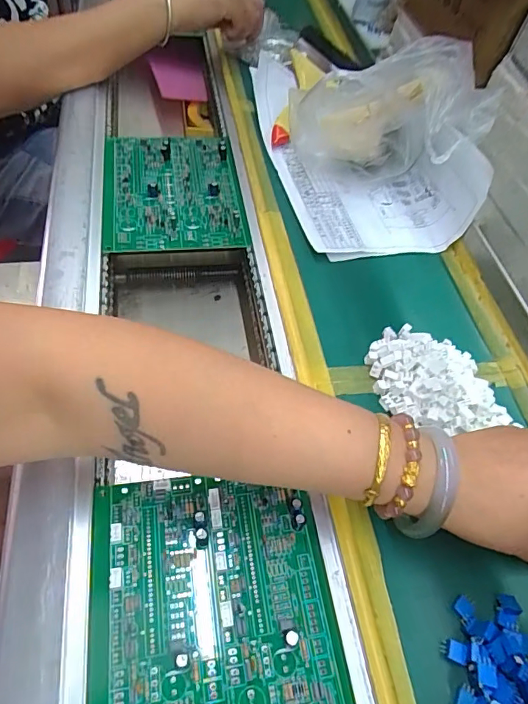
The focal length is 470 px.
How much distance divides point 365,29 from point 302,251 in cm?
58.9

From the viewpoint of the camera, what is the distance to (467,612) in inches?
10.68

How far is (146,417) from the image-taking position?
231 millimetres

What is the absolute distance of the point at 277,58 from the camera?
58.1 centimetres

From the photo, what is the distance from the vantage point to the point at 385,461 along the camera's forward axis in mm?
246

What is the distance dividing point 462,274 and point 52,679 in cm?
43.2

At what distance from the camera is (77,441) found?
0.772 feet

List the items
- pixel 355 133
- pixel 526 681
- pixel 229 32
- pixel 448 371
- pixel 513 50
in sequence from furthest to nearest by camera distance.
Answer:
pixel 229 32 > pixel 513 50 > pixel 355 133 > pixel 448 371 > pixel 526 681

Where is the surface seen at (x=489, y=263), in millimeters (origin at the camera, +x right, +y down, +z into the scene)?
(204, -80, 429)

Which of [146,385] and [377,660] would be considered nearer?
[146,385]

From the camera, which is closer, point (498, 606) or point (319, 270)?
point (498, 606)

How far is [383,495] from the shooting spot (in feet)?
0.824

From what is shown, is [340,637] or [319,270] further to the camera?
[319,270]

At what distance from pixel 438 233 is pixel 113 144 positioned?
13.94 inches

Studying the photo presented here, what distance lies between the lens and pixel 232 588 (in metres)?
0.279

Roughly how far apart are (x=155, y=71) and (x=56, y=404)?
2.181ft

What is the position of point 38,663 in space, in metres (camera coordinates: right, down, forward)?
(-0.115, 0.159, 0.241)

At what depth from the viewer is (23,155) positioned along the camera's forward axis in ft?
2.488

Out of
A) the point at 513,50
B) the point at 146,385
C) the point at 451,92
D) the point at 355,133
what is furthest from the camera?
the point at 513,50

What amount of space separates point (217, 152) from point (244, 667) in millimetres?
466

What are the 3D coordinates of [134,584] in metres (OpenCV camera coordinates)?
(-0.075, 0.135, 0.275)

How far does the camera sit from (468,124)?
427 mm

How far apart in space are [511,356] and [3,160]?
0.756 metres
